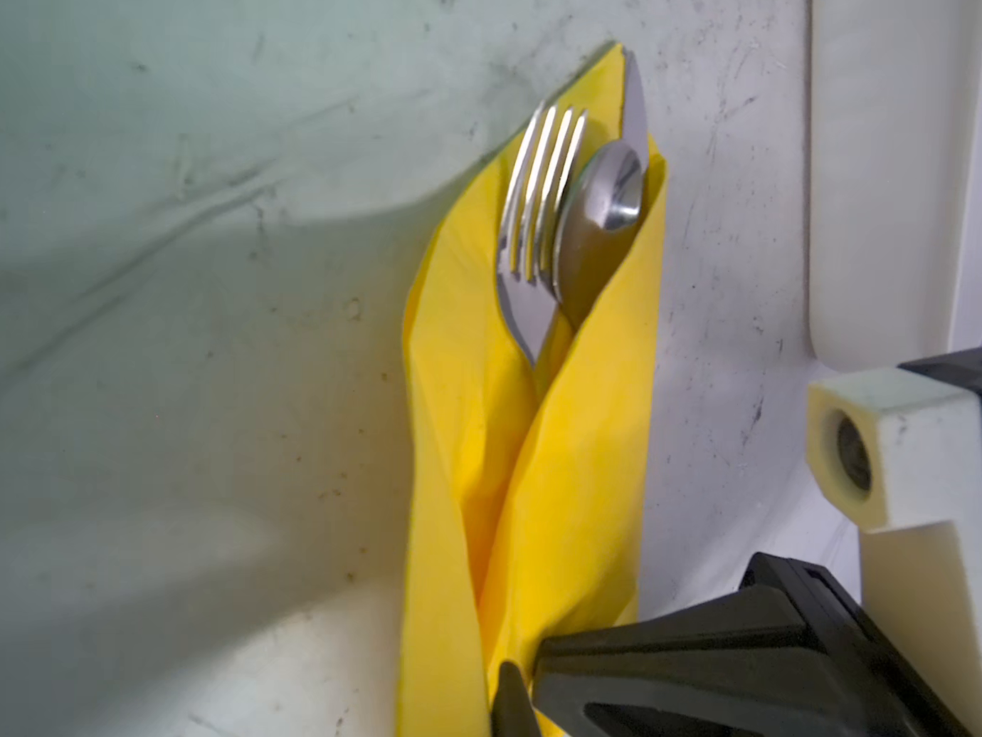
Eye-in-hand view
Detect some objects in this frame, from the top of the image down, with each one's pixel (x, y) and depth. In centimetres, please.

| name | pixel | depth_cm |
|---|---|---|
| metal knife | [634, 129] | 15.6 |
| metal fork | [543, 166] | 12.7 |
| metal spoon | [596, 227] | 13.8 |

